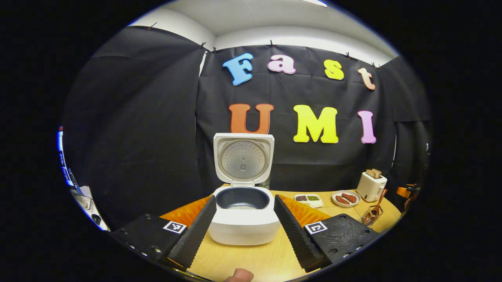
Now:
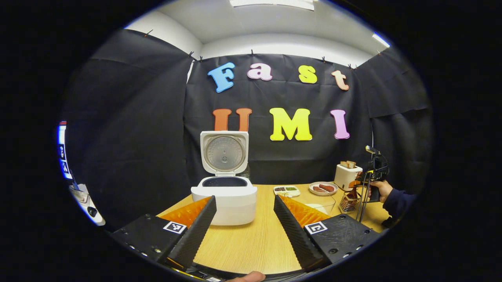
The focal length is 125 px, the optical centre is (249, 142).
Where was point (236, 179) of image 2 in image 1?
[255, 190]
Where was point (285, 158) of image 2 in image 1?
[308, 163]
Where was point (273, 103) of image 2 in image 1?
[298, 100]
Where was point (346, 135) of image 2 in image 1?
[373, 140]
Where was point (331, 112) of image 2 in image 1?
[359, 113]
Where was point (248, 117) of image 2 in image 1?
[269, 114]
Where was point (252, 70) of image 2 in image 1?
[273, 62]
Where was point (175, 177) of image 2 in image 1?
[186, 178]
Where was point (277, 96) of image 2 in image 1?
[302, 92]
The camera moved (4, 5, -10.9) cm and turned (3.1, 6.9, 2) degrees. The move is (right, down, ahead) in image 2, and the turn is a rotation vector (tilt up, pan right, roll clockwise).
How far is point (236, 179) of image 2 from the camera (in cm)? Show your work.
Same point in image 1: (255, 190)
Lens distortion: too large to triangulate
Estimated depth ≈ 56.3 cm
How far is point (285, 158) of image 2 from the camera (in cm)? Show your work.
Same point in image 1: (308, 163)
Lens distortion: too large to triangulate
Estimated depth ≈ 91.7 cm
